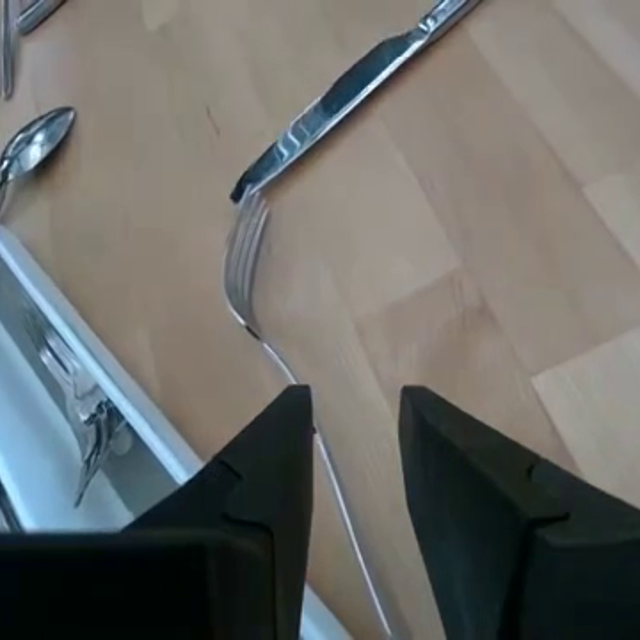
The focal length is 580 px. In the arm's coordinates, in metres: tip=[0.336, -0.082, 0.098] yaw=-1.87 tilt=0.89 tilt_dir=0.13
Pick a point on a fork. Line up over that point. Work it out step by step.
Fork: at (246, 233)
Going straight down, the gripper lands at: (474, 487)
Error right in the picture ≈ -0.089 m
Error up in the picture ≈ 0.119 m
Picture right, in the arm's axes = (cos(yaw), sin(yaw)) = (cos(-1.87), sin(-1.87)) = (-0.295, -0.956)
Picture up, in the arm's axes = (-sin(yaw), cos(yaw)) = (0.956, -0.295)
Move = error right × picture right + error up × picture up = -0.089 × (-0.295, -0.956) + 0.119 × (0.956, -0.295) = (0.140, 0.050) m
Target = tip + move = (0.336, -0.082) + (0.140, 0.050) = (0.476, -0.032) m
Distance to move = √(0.140² + 0.050²) = 0.149 m
Lined up to begin with (within 0.02 m)? 0.149 ≥ 0.02, so no
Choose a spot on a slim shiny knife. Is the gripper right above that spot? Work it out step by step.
Slim shiny knife: at (397, 50)
Going straight down, the gripper lands at: (474, 487)
Error right in the picture ≈ -0.009 m
Error up in the picture ≈ 0.188 m
Picture right, in the arm's axes = (cos(yaw), sin(yaw)) = (cos(-1.87), sin(-1.87)) = (-0.295, -0.956)
Picture up, in the arm's axes = (-sin(yaw), cos(yaw)) = (0.956, -0.295)
Move = error right × picture right + error up × picture up = -0.009 × (-0.295, -0.956) + 0.188 × (0.956, -0.295) = (0.182, -0.047) m
Target = tip + move = (0.336, -0.082) + (0.182, -0.047) = (0.518, -0.129) m
Distance to move = √(0.182² + (-0.047)²) = 0.188 m
Lined up (within 0.02 m)? 0.188 ≥ 0.02, so no
